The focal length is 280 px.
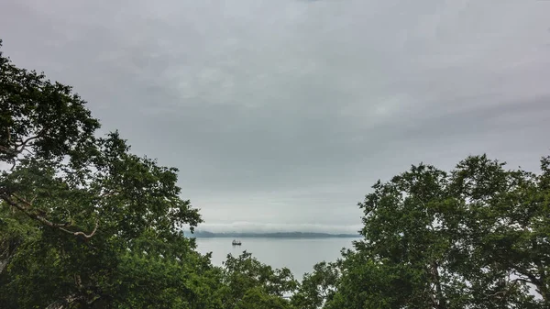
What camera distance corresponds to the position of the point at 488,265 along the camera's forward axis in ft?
53.6

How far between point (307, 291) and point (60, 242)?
19863 millimetres

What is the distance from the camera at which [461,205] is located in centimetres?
1694

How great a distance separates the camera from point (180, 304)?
13.1m

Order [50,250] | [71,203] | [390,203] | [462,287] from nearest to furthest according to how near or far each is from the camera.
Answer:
[71,203] → [50,250] → [462,287] → [390,203]

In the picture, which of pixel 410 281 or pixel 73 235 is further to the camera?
pixel 410 281

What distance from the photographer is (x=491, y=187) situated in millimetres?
17547

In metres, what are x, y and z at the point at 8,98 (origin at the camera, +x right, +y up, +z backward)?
(-7.75, 1.63, -8.18)

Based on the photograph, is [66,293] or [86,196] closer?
[86,196]

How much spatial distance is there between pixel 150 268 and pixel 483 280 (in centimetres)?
1801

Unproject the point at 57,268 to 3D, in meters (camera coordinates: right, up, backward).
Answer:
(-9.72, -5.08, -12.55)

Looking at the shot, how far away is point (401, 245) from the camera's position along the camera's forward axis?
17.5 m

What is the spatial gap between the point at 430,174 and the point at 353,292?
9.65 meters

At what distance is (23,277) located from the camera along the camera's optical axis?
42.1ft

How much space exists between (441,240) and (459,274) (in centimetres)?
222

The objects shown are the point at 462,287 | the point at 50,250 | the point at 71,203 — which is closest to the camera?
the point at 71,203

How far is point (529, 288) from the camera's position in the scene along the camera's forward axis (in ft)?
49.8

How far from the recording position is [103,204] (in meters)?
10.8

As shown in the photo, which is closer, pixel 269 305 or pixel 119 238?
pixel 119 238

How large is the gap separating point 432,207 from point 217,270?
15.4 meters

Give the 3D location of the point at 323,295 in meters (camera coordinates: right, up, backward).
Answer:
(4.41, -12.93, -25.73)

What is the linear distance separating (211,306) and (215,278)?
11.2 ft

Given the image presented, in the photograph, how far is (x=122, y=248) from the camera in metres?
12.0
